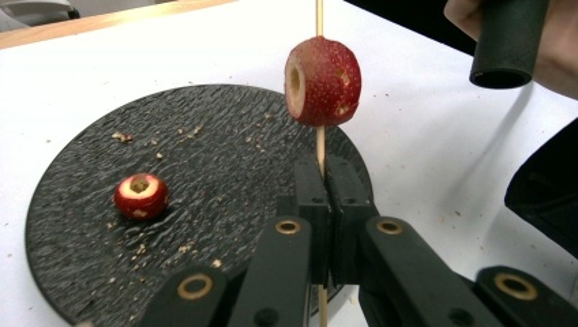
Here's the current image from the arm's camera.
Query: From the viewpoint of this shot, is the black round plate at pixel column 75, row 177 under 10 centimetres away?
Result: no
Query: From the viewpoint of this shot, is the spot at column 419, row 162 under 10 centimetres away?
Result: no
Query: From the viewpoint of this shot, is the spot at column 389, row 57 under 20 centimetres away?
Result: no
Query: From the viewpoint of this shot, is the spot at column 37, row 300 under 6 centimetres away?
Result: no
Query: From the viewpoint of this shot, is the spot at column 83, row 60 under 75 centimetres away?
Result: yes
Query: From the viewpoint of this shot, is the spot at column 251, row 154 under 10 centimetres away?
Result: no
